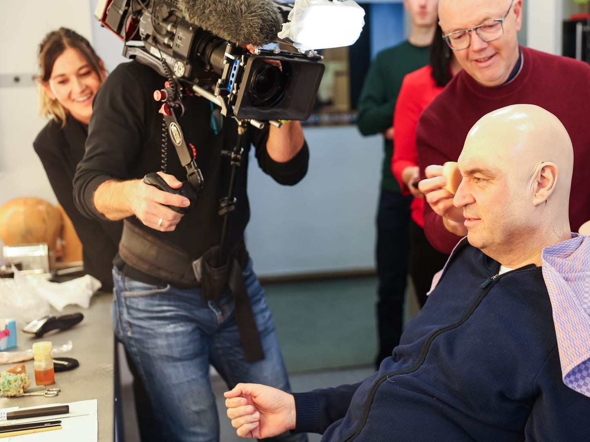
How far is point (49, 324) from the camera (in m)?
1.962
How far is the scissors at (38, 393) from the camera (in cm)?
154.3
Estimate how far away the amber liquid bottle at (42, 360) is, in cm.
157.6
